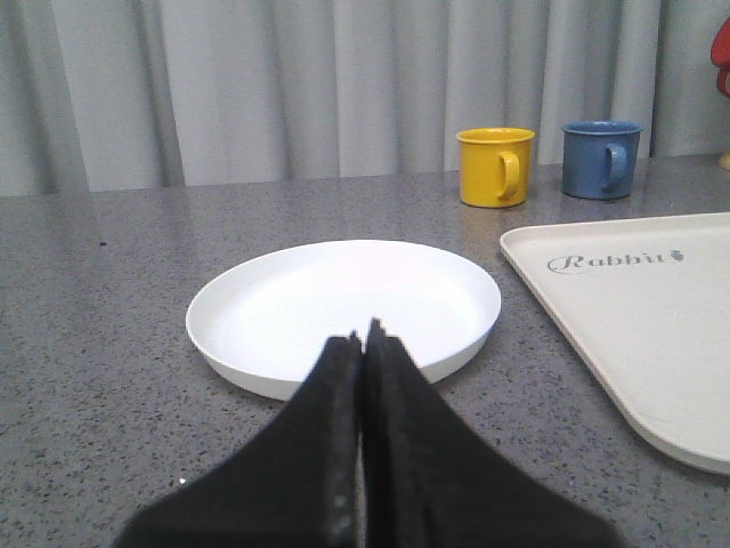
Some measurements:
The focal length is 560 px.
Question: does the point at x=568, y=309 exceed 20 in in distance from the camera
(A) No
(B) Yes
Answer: A

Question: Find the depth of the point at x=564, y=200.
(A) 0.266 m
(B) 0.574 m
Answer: B

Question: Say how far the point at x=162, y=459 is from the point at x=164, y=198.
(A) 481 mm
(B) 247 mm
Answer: A

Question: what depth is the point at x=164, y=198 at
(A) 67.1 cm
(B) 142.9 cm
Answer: A

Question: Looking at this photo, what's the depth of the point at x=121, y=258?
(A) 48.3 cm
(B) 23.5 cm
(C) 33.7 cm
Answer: A

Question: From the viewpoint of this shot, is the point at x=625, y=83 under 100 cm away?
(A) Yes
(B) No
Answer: A

